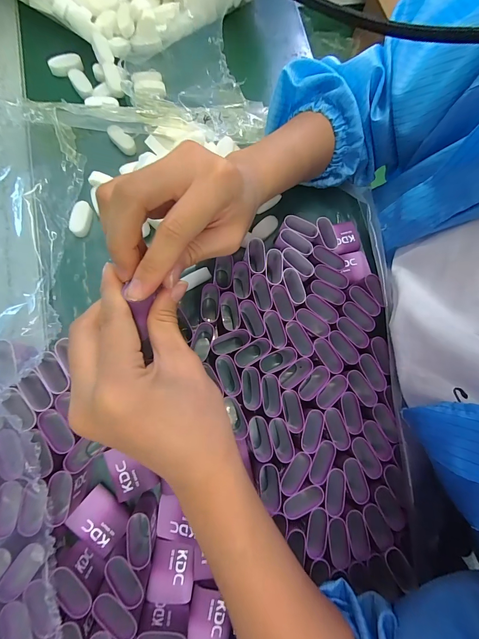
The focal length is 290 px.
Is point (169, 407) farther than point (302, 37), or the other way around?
point (302, 37)

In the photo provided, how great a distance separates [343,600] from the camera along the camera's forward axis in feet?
0.66

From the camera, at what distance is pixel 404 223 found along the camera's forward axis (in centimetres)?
25.8

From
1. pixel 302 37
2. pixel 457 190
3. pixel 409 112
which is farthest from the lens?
pixel 302 37

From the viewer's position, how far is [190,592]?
0.22 meters

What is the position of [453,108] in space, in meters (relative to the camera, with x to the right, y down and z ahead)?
(0.160, -0.158, 0.213)

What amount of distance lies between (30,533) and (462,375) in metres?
0.30

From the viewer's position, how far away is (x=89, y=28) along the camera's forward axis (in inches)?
11.86

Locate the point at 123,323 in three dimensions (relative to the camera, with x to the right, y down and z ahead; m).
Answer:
(-0.060, 0.002, 0.148)

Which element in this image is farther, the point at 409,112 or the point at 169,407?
the point at 409,112

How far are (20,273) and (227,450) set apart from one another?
0.25 metres

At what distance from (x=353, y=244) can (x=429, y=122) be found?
0.11 meters

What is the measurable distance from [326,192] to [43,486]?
0.37m

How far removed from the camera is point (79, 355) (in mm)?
144

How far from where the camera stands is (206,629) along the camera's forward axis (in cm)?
21.6

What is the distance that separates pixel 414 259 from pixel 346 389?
0.13 meters

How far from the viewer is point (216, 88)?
0.982 ft

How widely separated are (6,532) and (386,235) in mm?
393

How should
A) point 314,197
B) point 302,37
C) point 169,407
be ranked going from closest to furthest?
point 169,407 → point 314,197 → point 302,37

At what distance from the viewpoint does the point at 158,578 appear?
0.22m

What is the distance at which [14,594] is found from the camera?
0.602 ft

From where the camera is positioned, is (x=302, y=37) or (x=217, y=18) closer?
(x=217, y=18)

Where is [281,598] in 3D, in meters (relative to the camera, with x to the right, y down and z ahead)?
(0.022, 0.146, 0.149)
